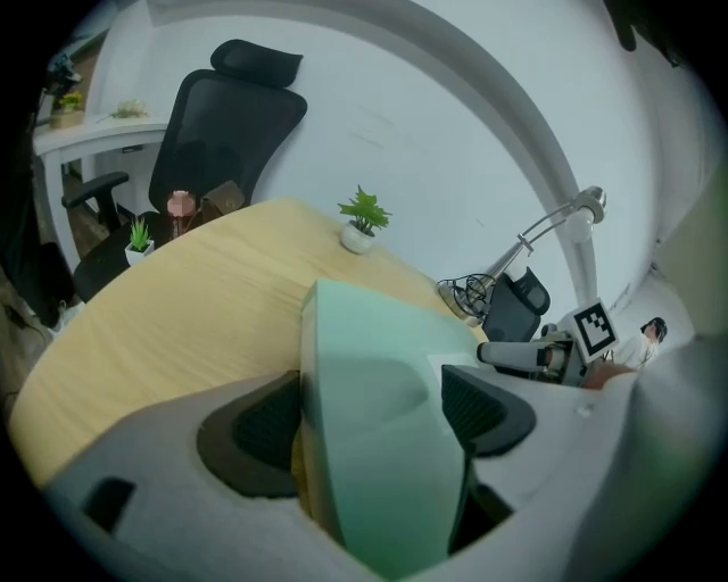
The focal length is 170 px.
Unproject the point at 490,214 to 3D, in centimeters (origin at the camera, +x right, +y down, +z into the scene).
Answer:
(59.2, -35.7, 68.2)

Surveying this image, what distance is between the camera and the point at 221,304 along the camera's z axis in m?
0.106

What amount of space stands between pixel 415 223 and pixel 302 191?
20.10 inches

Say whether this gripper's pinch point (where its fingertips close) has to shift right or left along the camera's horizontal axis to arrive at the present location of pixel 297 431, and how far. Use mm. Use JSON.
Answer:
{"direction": "left", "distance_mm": 46}

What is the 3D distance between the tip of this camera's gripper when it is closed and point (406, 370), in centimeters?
2.0

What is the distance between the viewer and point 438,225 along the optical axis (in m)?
0.729

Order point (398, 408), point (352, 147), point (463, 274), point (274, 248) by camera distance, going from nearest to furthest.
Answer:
point (398, 408) < point (274, 248) < point (352, 147) < point (463, 274)

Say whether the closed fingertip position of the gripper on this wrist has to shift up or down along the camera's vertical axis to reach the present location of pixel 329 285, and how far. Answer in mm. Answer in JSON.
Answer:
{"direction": "up", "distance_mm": 55}

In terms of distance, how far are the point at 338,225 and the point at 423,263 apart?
602 millimetres

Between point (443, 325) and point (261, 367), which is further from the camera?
point (443, 325)

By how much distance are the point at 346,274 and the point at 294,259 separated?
2.98 inches

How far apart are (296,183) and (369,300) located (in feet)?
2.316

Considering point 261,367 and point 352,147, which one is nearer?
point 261,367

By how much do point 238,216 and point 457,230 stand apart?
0.837 metres

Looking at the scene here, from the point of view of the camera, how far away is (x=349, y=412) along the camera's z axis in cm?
7.1

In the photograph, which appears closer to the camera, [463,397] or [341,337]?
[463,397]

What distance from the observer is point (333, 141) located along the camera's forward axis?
1.710 feet

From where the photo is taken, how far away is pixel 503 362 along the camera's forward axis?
153mm

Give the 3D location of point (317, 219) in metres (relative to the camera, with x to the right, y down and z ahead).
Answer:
(-0.101, -0.140, 0.329)

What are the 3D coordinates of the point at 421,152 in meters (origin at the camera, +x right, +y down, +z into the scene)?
(0.209, -0.527, 0.547)

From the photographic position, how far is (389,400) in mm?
86

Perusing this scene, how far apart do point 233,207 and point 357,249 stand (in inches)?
18.32

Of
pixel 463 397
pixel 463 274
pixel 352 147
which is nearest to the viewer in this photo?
pixel 463 397

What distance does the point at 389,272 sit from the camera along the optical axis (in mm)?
339

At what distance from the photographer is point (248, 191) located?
48.2 centimetres

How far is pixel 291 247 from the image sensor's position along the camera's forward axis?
0.700 ft

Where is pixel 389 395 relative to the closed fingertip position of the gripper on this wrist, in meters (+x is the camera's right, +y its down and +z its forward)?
(0.005, 0.009, -0.020)
